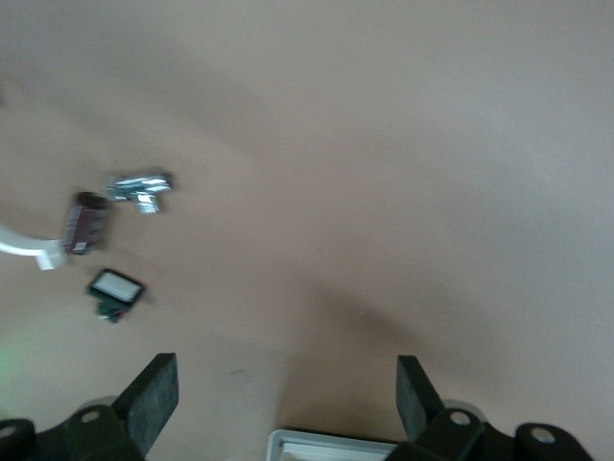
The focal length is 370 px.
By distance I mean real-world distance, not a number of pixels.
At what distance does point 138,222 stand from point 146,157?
7.3 cm

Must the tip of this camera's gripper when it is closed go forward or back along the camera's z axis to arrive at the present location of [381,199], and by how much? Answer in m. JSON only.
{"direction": "forward", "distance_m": 0.195}

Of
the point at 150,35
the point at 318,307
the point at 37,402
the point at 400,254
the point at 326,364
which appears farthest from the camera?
the point at 37,402

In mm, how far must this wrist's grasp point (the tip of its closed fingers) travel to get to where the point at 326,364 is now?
315

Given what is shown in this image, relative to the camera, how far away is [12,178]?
1.218ft

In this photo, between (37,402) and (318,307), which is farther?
(37,402)

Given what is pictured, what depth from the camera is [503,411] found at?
48.3cm

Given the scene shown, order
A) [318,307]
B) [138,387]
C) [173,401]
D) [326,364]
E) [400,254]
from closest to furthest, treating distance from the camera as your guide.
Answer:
1. [138,387]
2. [173,401]
3. [400,254]
4. [318,307]
5. [326,364]

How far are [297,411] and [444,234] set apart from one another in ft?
1.029

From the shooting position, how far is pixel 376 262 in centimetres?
39.1

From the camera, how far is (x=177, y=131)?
340 mm

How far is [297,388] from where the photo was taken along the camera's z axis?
19.06 inches

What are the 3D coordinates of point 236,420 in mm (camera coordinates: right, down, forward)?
(-103, 261, 520)

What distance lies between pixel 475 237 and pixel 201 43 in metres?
0.309

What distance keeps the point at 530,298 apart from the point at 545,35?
0.257 metres

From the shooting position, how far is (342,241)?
38.2 cm

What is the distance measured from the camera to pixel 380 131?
0.330 m

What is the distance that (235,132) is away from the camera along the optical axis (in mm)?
338

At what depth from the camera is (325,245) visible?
1.264 ft

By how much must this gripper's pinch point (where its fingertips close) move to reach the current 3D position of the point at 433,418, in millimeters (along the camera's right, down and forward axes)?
(47, -7, -53)

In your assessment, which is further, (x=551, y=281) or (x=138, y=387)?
(x=551, y=281)

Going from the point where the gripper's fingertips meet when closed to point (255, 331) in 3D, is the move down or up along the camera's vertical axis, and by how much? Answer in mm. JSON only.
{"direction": "down", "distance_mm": 54}

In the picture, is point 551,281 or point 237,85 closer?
point 237,85

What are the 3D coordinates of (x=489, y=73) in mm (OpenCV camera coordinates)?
(148, -132, 303)

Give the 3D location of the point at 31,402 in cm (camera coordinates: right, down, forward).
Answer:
(-39.8, 24.0, 52.7)

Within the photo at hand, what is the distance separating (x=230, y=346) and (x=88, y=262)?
18.9cm
